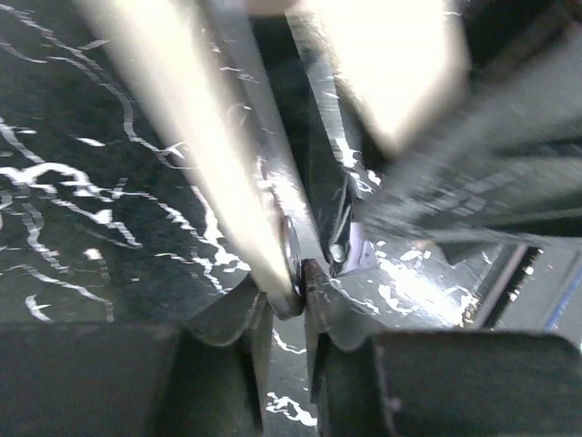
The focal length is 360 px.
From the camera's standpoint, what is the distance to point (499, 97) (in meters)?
0.064

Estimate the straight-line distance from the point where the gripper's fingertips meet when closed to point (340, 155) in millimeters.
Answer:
111

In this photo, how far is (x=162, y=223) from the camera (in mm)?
201

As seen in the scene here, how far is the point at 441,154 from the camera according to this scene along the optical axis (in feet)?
0.239

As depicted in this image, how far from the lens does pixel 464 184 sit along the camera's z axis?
7.8 cm

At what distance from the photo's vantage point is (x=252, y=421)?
7.5cm

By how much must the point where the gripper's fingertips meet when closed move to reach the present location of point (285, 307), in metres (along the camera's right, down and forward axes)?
(0.000, 0.008, -0.036)

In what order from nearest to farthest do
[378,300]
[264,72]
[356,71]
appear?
[356,71] → [264,72] → [378,300]

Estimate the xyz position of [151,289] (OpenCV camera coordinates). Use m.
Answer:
(-0.081, 0.039, 0.204)

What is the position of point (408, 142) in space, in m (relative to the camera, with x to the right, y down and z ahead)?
(0.026, -0.018, 0.079)

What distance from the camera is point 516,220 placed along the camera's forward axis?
0.270 feet

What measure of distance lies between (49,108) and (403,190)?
0.590 feet

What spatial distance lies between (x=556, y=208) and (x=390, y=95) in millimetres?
46

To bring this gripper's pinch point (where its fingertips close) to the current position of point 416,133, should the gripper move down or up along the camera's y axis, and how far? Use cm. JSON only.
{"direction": "up", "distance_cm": 3.9}

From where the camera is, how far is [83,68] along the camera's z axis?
177mm

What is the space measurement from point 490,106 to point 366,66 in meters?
0.024

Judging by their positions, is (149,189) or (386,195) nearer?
(386,195)

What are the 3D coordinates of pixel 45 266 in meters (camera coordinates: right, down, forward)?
(-0.129, 0.023, 0.183)

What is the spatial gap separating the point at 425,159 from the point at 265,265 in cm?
5.0

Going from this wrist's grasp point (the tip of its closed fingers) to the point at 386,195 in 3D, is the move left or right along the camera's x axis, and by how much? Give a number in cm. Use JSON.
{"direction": "right", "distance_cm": 2.4}

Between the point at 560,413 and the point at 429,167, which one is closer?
the point at 560,413

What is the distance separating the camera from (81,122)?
0.590 feet

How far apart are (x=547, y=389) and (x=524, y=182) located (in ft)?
0.187

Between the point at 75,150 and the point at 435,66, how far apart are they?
178 mm

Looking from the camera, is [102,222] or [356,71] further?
[102,222]

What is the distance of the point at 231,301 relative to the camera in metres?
0.096

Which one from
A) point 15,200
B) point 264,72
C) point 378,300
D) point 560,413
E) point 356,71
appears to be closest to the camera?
point 560,413
